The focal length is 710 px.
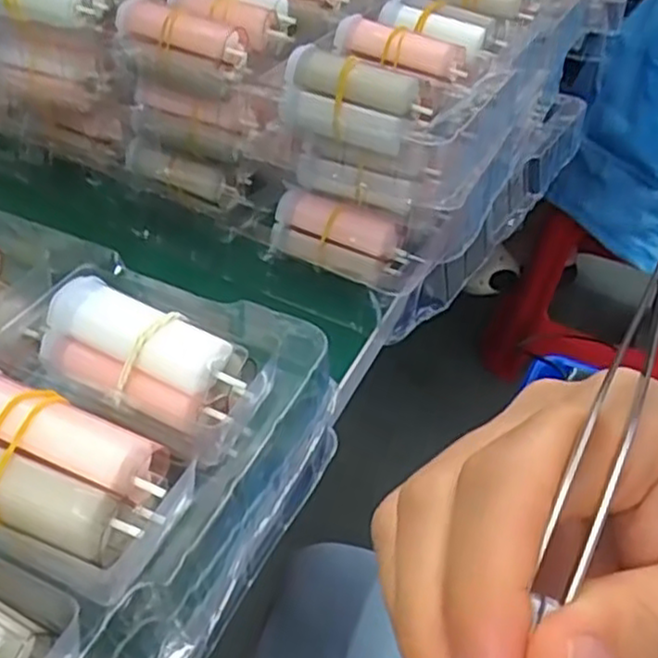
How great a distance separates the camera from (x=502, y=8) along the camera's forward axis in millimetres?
423

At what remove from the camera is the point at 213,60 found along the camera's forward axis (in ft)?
1.12

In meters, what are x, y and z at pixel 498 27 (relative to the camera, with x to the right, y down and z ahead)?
(0.094, -0.168, 0.393)

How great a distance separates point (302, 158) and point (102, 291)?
0.15 m

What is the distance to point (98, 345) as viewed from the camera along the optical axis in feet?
0.77

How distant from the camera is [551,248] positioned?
137.9 cm

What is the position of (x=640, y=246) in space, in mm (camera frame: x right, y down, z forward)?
(507, -133, 1144)

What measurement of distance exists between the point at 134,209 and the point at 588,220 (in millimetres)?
920

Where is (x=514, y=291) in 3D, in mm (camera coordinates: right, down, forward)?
(370, -75, 1404)

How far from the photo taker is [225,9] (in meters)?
0.38

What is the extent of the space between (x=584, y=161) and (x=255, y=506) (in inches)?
40.21

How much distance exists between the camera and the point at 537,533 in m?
0.12

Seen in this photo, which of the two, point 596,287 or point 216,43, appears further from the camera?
point 596,287

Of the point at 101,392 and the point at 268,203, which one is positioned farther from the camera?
the point at 268,203

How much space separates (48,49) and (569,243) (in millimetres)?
1187

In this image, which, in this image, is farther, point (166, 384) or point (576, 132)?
point (576, 132)

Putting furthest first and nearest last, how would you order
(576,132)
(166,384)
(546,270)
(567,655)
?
(546,270)
(576,132)
(166,384)
(567,655)

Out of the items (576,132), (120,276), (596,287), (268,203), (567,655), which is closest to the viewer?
(567,655)

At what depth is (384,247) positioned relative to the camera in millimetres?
347

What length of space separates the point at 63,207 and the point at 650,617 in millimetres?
368

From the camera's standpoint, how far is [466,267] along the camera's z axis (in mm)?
375

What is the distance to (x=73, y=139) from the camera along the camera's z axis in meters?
0.42

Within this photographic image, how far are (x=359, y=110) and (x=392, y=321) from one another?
9.5 centimetres
